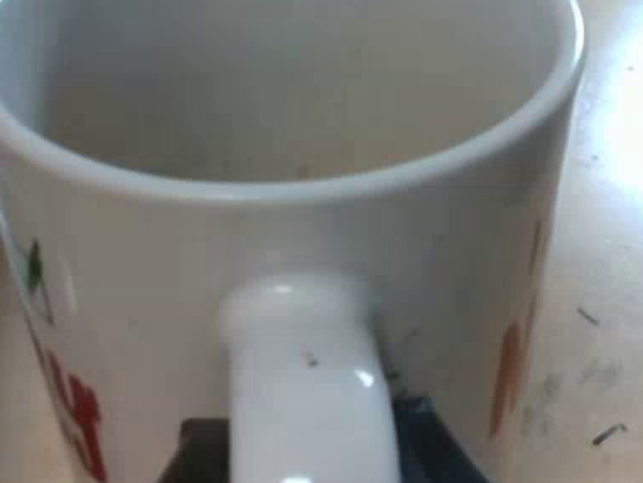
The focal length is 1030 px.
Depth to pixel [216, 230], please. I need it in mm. Approximately 112 mm
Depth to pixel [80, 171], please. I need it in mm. Approximately 113 mm
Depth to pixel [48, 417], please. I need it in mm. Approximately 239 mm
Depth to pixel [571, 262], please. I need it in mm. Approximately 285 mm
